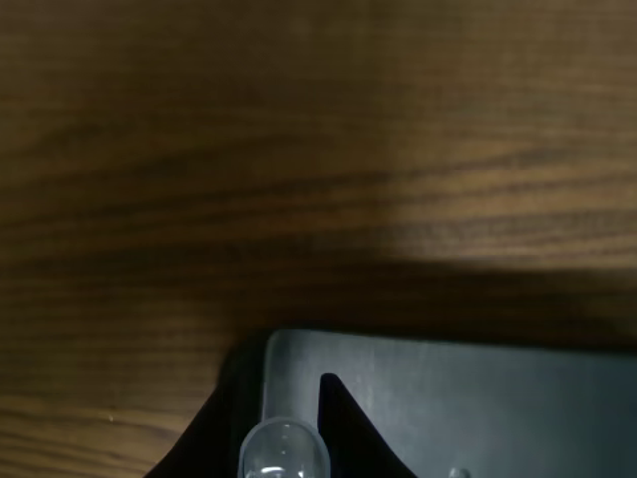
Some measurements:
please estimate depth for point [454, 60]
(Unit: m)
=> 0.176
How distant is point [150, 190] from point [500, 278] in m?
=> 0.145
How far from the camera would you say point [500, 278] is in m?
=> 0.175
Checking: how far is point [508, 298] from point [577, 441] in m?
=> 0.063
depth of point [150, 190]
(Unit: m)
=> 0.172
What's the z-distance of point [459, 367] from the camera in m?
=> 0.176
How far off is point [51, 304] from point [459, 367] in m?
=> 0.171
